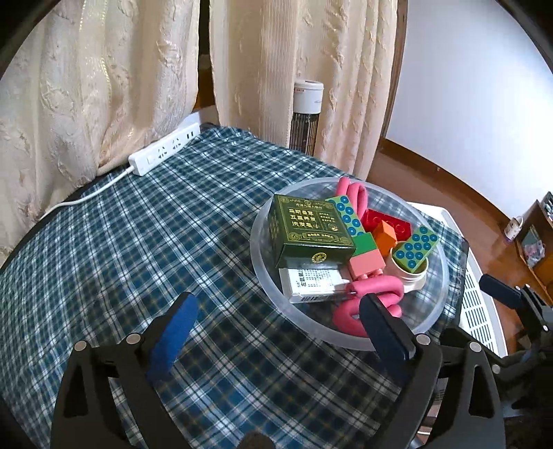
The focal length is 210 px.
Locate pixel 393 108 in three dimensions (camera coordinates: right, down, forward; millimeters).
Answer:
(1314, -1409, 1838)

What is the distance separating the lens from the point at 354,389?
0.137m

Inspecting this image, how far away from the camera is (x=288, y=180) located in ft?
1.075

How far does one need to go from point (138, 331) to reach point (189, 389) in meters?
0.078

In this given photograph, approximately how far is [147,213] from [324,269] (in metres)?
0.259

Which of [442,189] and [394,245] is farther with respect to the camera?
[442,189]

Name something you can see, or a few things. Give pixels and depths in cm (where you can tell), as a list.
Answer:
- red brick (389, 219)
- dark green box (308, 230): 17.2 cm
- orange brick (385, 238): 20.4 cm
- white power strip (164, 149): 37.0 cm
- green-and-pink block (366, 257): 18.3 cm
- clear plastic bowl (439, 304)

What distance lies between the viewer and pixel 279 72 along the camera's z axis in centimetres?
41.7

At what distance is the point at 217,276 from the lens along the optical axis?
21.2cm

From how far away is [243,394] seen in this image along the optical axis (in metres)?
0.134

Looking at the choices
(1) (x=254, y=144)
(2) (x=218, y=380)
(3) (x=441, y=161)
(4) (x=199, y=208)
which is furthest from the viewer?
(3) (x=441, y=161)

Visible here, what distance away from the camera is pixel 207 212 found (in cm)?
27.3

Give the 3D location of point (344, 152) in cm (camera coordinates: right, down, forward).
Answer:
(41.4, -49.5, 119.2)

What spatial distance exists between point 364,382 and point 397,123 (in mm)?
2598

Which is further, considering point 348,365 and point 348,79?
point 348,79

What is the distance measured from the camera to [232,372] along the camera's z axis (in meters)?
0.146

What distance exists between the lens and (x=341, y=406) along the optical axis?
0.127 m

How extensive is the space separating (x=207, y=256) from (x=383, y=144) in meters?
2.630
